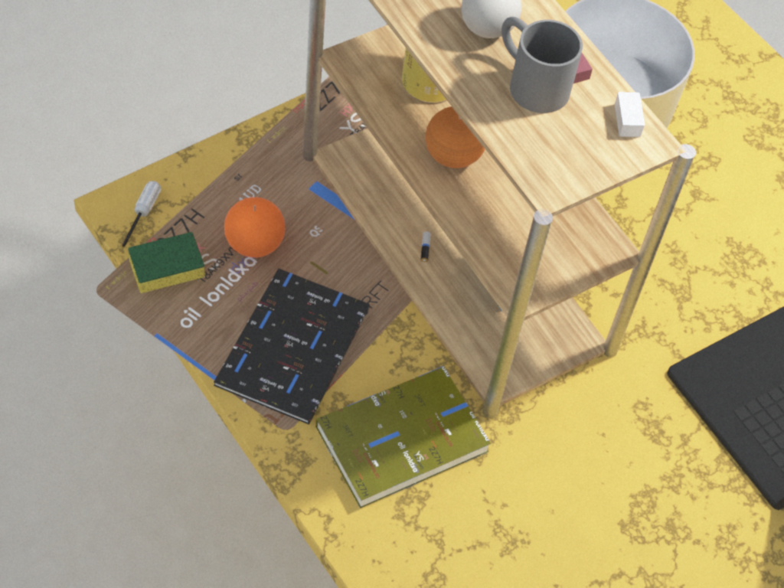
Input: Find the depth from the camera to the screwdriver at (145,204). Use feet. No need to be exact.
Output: Approximately 7 feet
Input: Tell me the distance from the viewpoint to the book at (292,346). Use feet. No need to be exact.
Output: Approximately 6 feet
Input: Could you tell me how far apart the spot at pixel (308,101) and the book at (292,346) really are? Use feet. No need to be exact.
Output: Approximately 1 foot
